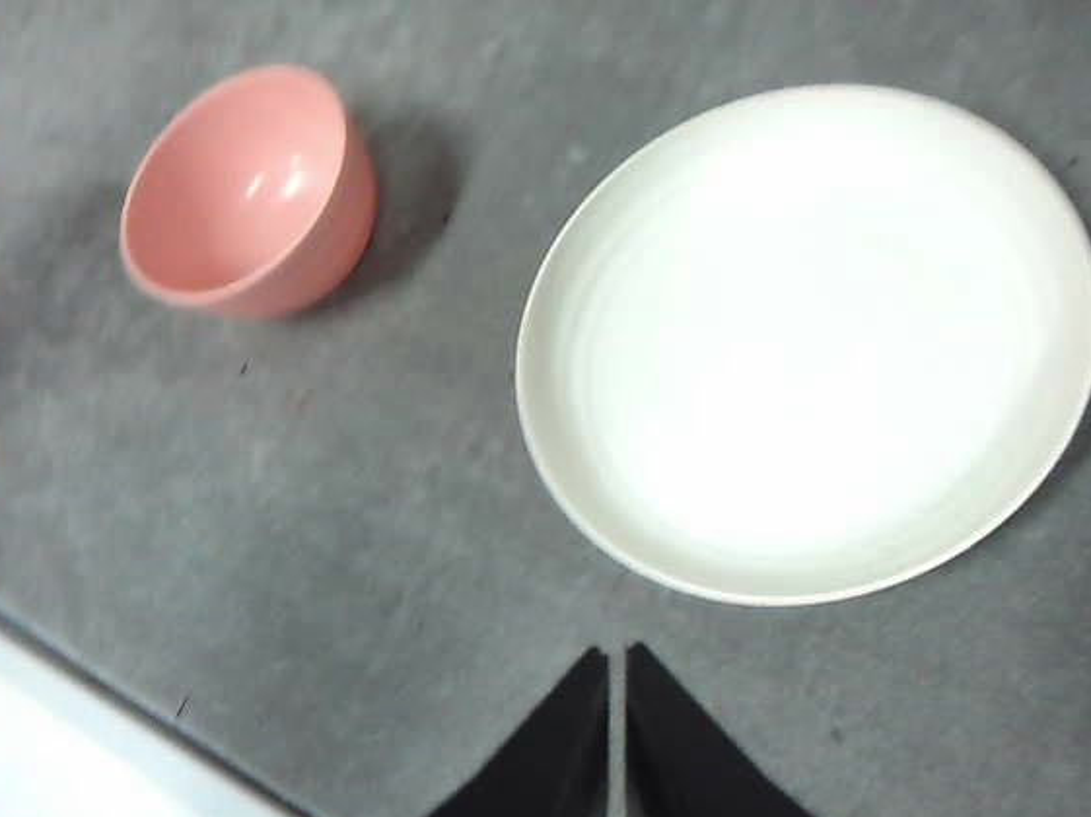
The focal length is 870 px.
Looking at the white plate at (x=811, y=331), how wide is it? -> approximately 0.20 m
